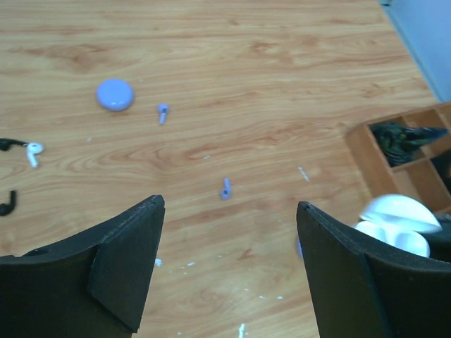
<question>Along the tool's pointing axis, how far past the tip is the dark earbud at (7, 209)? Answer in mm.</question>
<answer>84</answer>
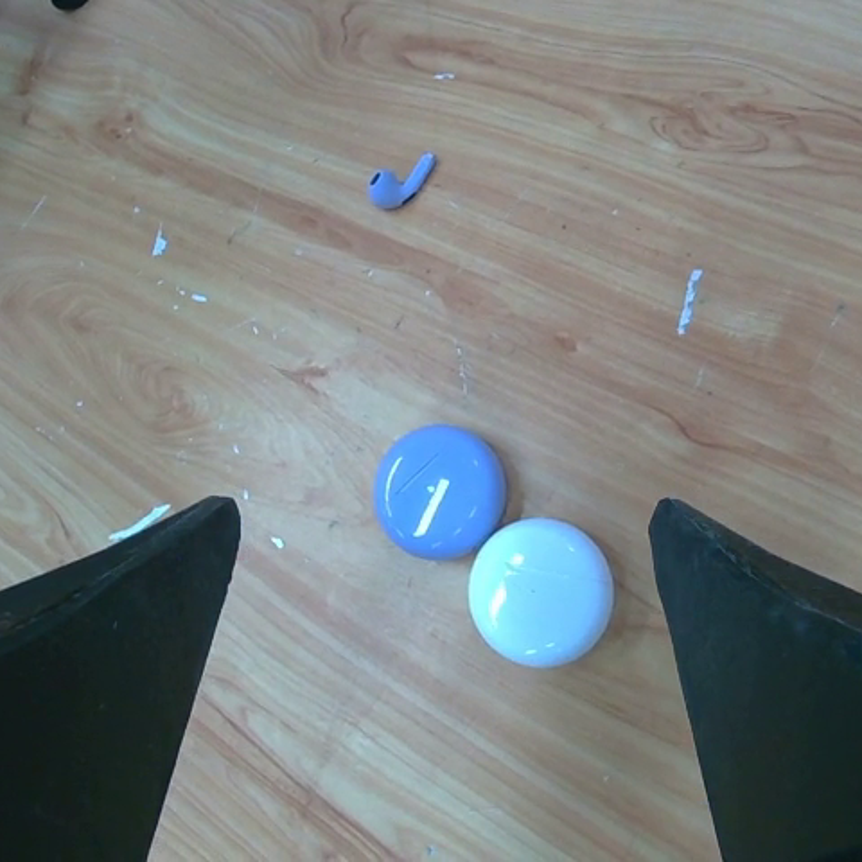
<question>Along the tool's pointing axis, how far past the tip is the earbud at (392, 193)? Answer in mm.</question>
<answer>188</answer>
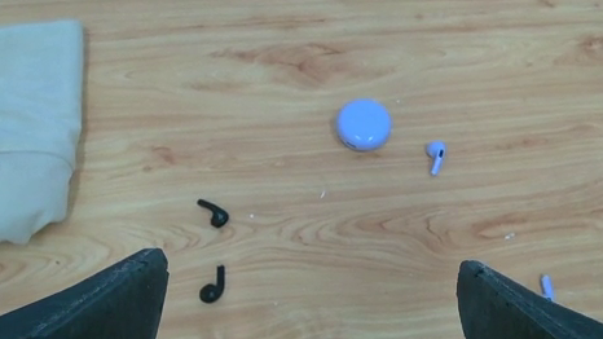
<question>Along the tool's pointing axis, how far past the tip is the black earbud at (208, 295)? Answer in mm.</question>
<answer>116</answer>
